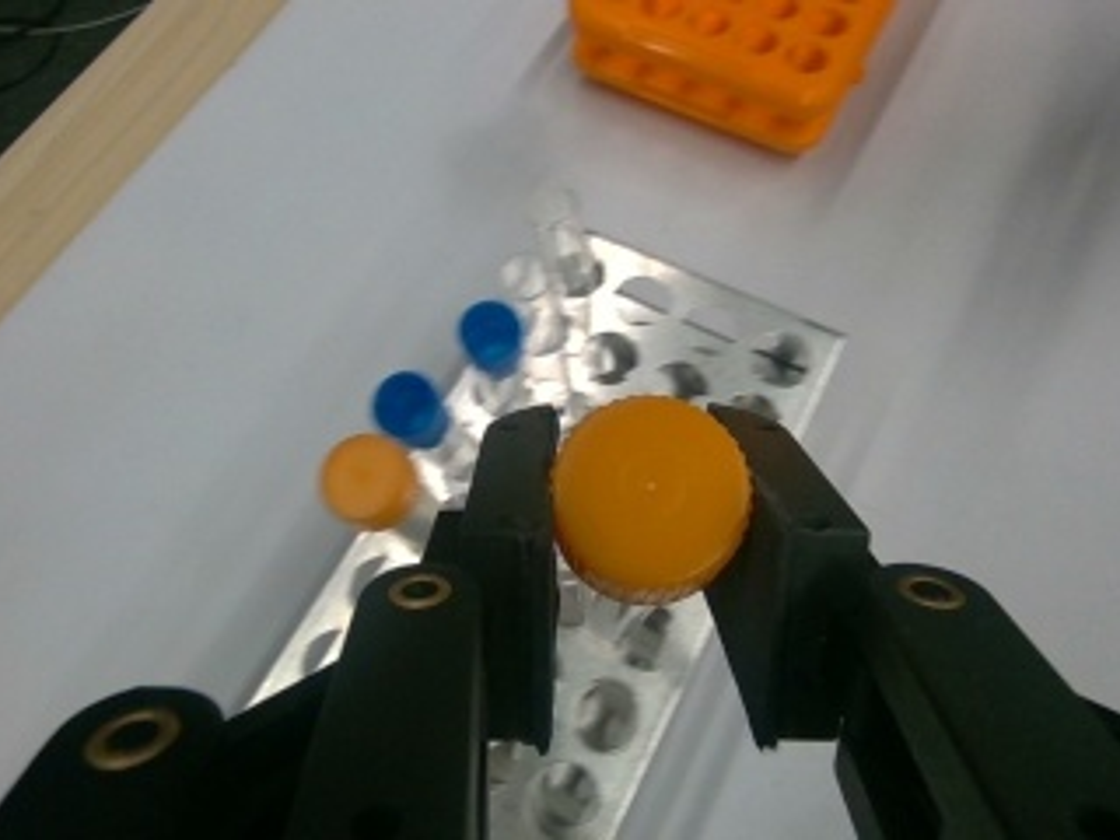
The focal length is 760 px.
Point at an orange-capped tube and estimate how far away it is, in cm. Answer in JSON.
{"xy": [649, 481], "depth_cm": 8.5}
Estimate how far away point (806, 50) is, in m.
0.32
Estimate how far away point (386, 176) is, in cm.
35.9
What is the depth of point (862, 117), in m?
0.36
